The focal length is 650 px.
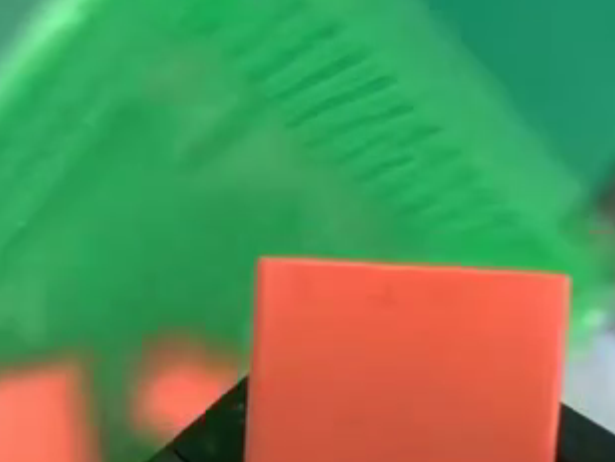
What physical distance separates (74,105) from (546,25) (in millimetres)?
130

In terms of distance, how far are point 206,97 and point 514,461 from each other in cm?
11.9

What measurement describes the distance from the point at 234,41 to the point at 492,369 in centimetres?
11.0

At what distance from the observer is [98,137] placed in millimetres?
153

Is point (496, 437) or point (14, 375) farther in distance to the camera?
point (14, 375)

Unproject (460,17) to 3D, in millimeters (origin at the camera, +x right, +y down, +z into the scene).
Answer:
(41, -57, 179)

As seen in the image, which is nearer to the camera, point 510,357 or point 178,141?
point 510,357

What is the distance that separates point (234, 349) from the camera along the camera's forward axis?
17.0 cm

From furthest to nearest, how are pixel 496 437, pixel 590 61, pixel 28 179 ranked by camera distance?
1. pixel 590 61
2. pixel 28 179
3. pixel 496 437

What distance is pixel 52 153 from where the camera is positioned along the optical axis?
0.149 meters

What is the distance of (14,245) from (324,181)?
0.077m

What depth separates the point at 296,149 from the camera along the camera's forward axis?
0.167 meters

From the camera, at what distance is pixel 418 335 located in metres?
0.066

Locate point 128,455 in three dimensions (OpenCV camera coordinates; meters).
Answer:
(-0.047, 0.058, 0.164)

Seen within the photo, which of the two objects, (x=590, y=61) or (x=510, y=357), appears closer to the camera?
(x=510, y=357)

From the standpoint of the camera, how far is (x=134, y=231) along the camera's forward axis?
0.158 metres

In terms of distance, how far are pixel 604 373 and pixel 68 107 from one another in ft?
1.842

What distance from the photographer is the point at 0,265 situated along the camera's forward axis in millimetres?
149

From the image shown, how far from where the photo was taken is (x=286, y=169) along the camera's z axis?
0.549 ft

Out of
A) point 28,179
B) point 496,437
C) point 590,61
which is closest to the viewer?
point 496,437

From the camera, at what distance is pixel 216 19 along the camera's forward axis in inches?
5.90

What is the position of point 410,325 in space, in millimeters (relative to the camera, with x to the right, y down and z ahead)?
(11, 10, 66)
